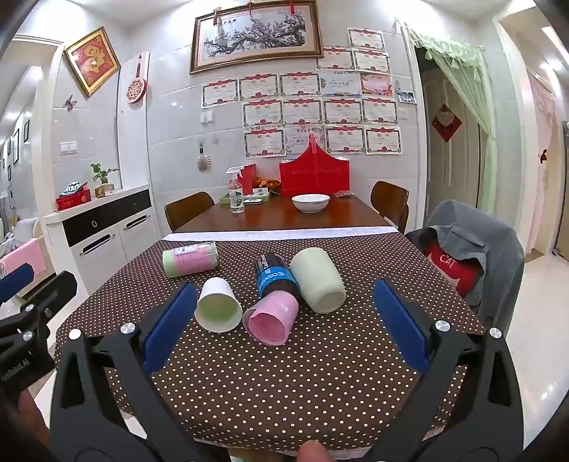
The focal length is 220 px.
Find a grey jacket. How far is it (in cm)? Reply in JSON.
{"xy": [467, 233], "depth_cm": 55.3}
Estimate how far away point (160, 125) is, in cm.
141.2
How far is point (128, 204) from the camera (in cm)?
128.1
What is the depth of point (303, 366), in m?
0.240
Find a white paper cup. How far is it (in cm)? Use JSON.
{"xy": [319, 279], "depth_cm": 33.6}
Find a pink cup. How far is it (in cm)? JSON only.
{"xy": [269, 323], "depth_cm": 29.1}
